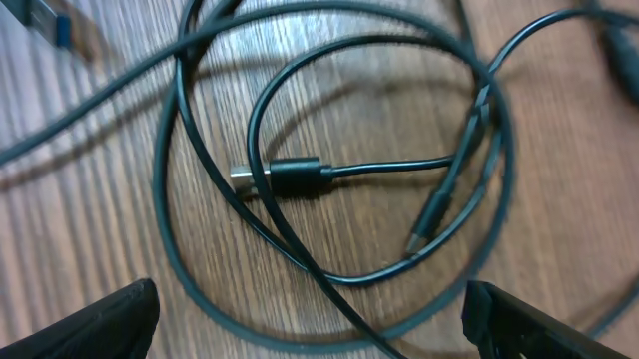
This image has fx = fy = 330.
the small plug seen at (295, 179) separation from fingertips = 1.5 inches
